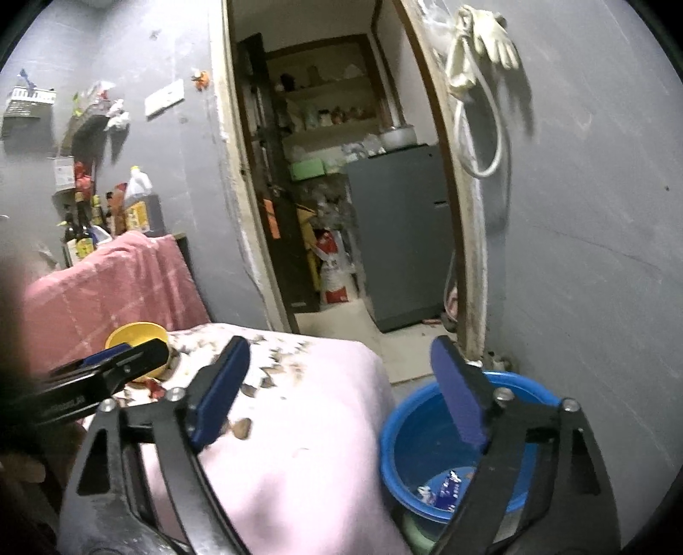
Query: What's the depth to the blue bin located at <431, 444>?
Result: 39.8 centimeters
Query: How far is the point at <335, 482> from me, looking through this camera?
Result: 20.3 centimeters
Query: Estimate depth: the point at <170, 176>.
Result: 71.5 centimeters
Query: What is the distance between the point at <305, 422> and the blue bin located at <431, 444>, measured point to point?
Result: 28.9 centimeters
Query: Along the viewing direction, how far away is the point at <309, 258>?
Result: 173.9 centimeters
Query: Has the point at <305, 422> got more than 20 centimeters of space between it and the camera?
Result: yes
